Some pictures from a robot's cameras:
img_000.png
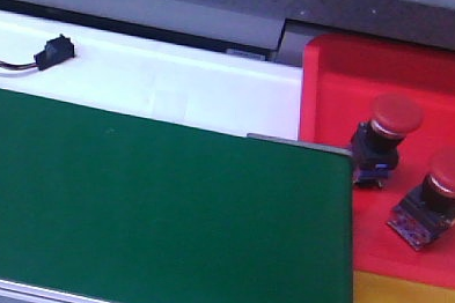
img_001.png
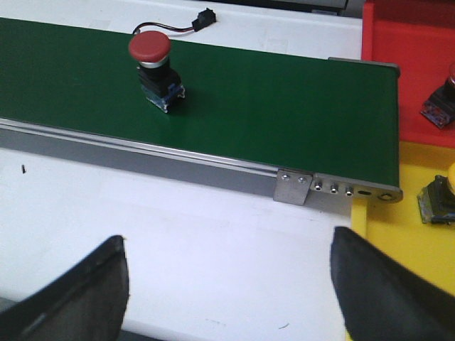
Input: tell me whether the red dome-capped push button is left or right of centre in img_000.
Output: Right
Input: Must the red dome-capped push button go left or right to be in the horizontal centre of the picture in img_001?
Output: Right
